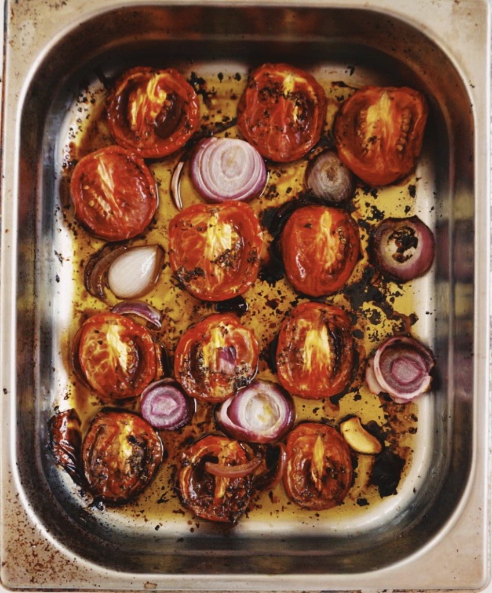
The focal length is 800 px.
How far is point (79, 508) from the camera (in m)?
0.489
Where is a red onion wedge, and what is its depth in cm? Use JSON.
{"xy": [227, 169], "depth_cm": 48.4}
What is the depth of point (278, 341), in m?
0.485
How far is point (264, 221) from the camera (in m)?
0.495
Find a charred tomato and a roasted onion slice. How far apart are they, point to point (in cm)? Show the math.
Charred tomato: pixel (281, 112), depth: about 47.9 cm
Roasted onion slice: pixel (257, 413), depth: about 48.9 cm
Offset across the image: about 18.2 cm
Depth offset = 48.9 - 47.9 = 1.0 cm
Distance = sqrt(offset across the image^2 + depth offset^2) = sqrt(18.2^2 + 1.0^2) = 18.2 cm
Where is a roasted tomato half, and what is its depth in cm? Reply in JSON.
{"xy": [381, 132], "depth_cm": 47.8}
